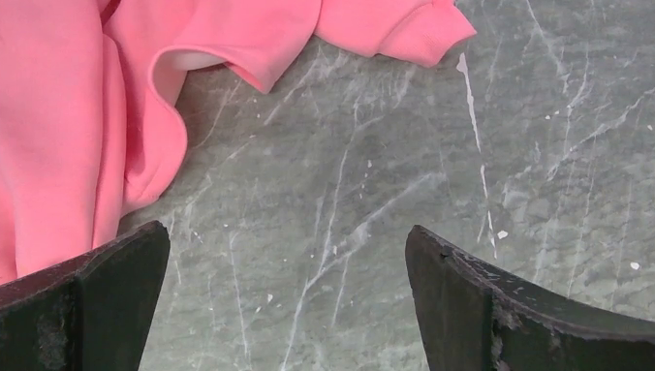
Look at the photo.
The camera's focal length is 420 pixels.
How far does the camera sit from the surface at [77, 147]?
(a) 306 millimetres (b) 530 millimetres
a
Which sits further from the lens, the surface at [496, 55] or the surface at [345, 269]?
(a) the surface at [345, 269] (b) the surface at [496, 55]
b
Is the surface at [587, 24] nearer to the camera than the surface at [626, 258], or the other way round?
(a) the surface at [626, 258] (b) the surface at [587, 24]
a
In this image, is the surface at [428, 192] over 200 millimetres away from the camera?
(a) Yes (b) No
a
